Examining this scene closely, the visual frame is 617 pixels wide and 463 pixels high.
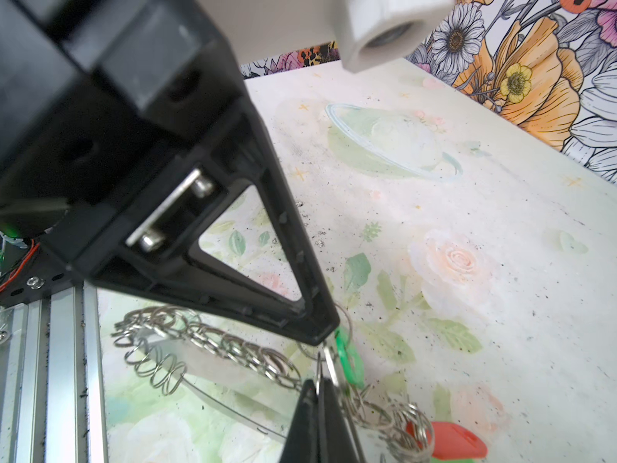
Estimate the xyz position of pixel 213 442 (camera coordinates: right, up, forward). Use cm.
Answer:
(-7.6, -16.0, 20.5)

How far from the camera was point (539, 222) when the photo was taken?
0.35m

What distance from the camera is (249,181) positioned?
0.08 m

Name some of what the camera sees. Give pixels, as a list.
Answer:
- small ring (351,323)

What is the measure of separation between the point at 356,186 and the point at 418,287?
0.17 m

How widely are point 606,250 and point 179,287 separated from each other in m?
0.49

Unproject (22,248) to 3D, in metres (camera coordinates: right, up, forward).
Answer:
(-0.309, -0.017, 0.291)

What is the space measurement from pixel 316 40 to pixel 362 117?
43.7 centimetres

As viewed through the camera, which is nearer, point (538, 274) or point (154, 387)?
point (154, 387)

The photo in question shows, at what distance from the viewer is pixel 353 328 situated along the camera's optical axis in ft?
0.85

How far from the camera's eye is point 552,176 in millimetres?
405

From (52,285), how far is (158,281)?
0.30 metres

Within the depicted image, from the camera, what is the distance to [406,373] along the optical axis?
0.769ft

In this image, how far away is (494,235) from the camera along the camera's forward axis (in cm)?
33.3

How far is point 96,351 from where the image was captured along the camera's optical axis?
0.816ft

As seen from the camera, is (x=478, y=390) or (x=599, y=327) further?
(x=599, y=327)

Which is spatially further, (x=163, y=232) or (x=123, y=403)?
(x=123, y=403)

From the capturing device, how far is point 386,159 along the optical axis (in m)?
0.42
